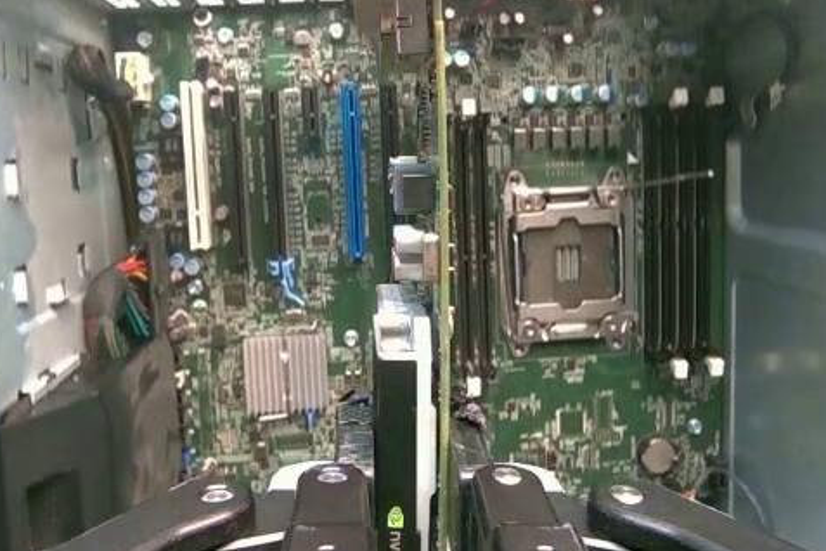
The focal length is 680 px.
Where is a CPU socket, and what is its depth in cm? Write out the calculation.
Position in the image: (567, 260)
Edge pixels: (564, 187), (569, 338)
Span in pixels = √((569 - 564)² + (338 - 187)²) = 151 px
Real span ≈ 8.3 cm
Depth = focal length × real span / span in pixels = 680 × 8.3 / 151 = 37.4 cm
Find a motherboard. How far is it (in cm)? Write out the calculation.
Position in the image: (290, 156)
Edge pixels: (155, 231), (722, 221)
Span in pixels = √((722 - 155)² + (231 - 221)²) = 567 px
Real span ≈ 31.2 cm
Depth = focal length × real span / span in pixels = 680 × 31.2 / 567 = 37.4 cm
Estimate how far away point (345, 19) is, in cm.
36.1
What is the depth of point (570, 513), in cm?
10.2
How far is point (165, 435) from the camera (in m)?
0.33
